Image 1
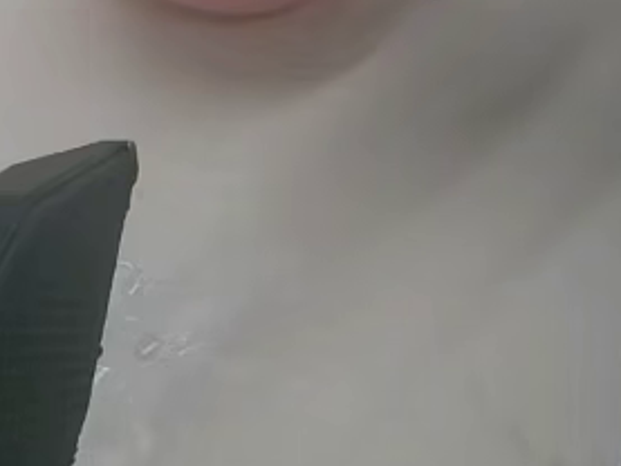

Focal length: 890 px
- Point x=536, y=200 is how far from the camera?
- about 12.3 inches
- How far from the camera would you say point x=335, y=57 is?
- about 13.6 inches
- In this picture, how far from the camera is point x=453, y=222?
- about 12.2 inches
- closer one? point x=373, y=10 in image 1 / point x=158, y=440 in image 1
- point x=158, y=440 in image 1
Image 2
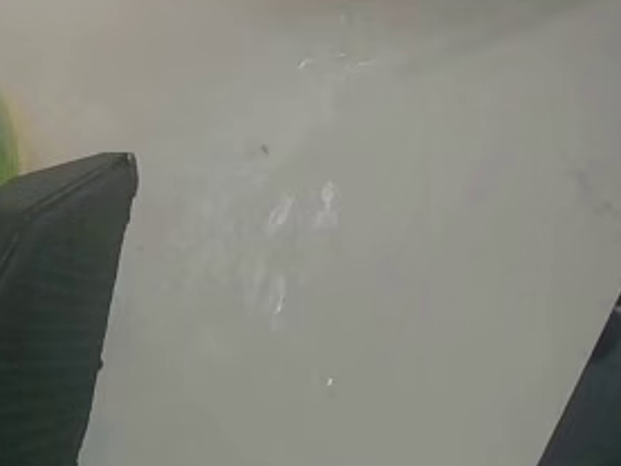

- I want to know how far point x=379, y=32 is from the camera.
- about 14.7 inches
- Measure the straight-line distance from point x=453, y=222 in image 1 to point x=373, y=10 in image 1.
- about 4.1 inches
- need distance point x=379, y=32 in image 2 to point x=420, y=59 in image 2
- about 0.8 inches
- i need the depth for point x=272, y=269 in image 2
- about 13.4 inches
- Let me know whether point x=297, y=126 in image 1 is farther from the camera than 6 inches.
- yes
